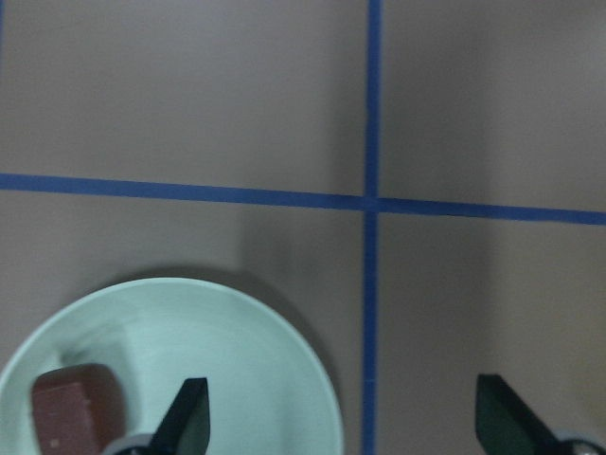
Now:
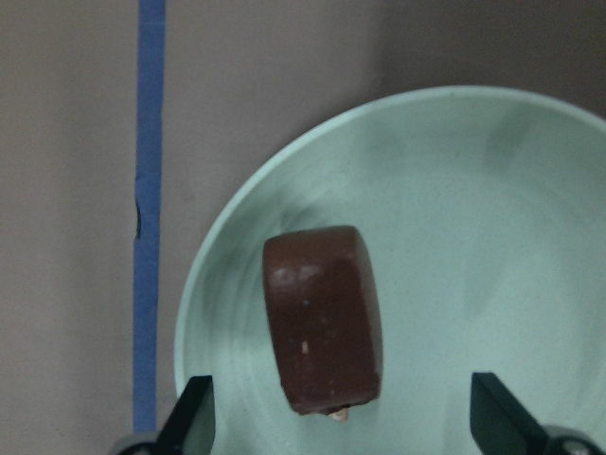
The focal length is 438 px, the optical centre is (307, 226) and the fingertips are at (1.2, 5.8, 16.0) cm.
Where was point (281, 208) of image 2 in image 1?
[61, 352]
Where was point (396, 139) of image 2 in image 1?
[136, 307]
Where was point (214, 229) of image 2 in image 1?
[7, 370]
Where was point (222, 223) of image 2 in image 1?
[13, 366]
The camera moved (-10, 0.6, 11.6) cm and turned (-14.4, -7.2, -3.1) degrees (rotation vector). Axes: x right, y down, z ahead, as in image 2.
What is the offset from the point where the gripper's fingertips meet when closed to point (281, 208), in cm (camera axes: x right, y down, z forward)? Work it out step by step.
In image 1: (61, 352)
Lens distortion: small
With the camera's turn undone = (61, 352) rotated by (14.4, 7.2, 3.1) degrees = (133, 224)
Parallax in x = 133 − 281 = -148 px
Pixels from centre = 133 − 307 = -174 px
Depth = (focal length × move right − pixels from centre × move ahead) ÷ parallax = (438 × (-10) − (-174) × 11.6) ÷ (-148) = (-4380 − (-2018.4)) ÷ (-148) = -2361.6 ÷ (-148) = 16.0 cm
Right of the camera = (x − centre x) × depth ÷ focal length = (281 − 307) × 16.0 ÷ 438 = -0.9 cm
Down from the camera = (y − centre y) × depth ÷ focal length = (208 − 226) × 16.0 ÷ 438 = -0.7 cm
Offset = (right, down, depth) − fingertips = (-0.9, -0.7, 16.0) − (1.2, 5.8, 16.0) = (-2.1, -6.5, 0.0) cm
Between the fingers? no
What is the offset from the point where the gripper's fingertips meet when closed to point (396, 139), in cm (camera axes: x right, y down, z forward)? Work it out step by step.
In image 1: (136, 307)
Lens distortion: small
With the camera's turn undone = (136, 307) rotated by (14.4, 7.2, 3.1) degrees = (198, 187)
Parallax in x = 198 − 396 = -198 px
Pixels from centre = 198 − 307 = -109 px
Depth = (focal length × move right − pixels from centre × move ahead) ÷ parallax = (438 × (-10) − (-109) × 11.6) ÷ (-198) = (-4380 − (-1264.4)) ÷ (-198) = -3115.6 ÷ (-198) = 15.7 cm
Right of the camera = (x − centre x) × depth ÷ focal length = (396 − 307) × 15.7 ÷ 438 = 3.2 cm
Down from the camera = (y − centre y) × depth ÷ focal length = (139 − 226) × 15.7 ÷ 438 = -3.1 cm
Offset = (right, down, depth) − fingertips = (3.2, -3.1, 15.7) − (1.2, 5.8, 16.0) = (2.0, -8.9, -0.3) cm
Between the fingers? no
